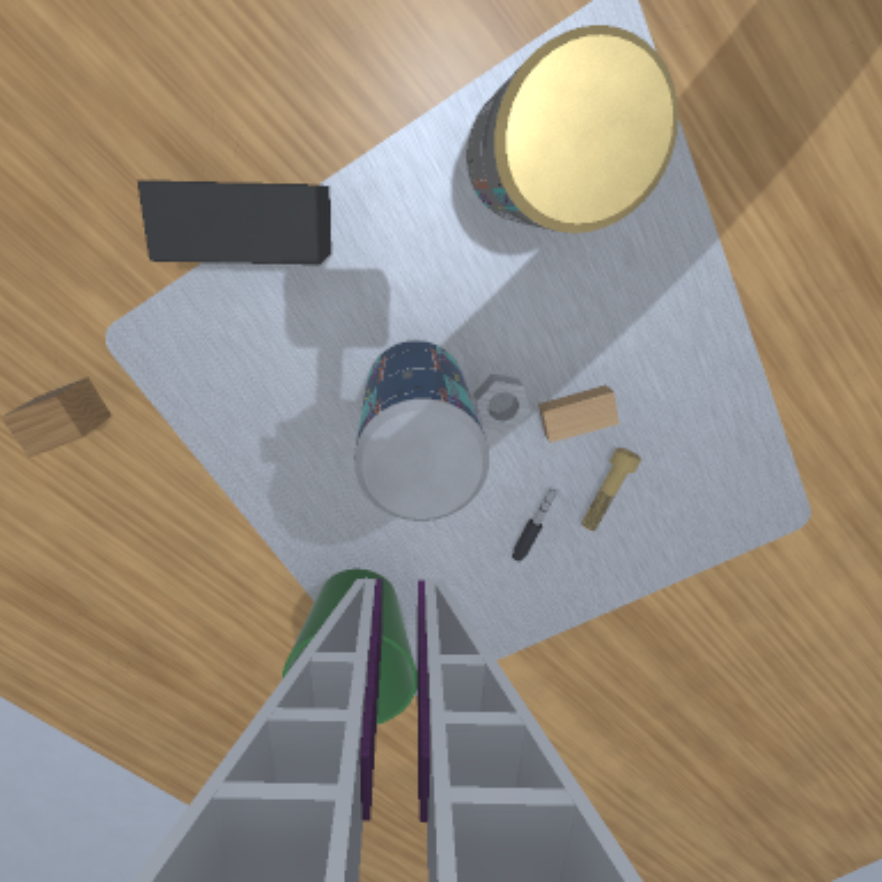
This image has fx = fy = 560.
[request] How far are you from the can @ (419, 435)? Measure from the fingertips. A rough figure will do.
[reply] 6 inches
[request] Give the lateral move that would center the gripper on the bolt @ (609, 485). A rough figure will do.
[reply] right: 6 inches
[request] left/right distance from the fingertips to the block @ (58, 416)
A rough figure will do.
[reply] left: 8 inches
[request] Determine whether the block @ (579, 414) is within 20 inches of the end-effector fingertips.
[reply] yes
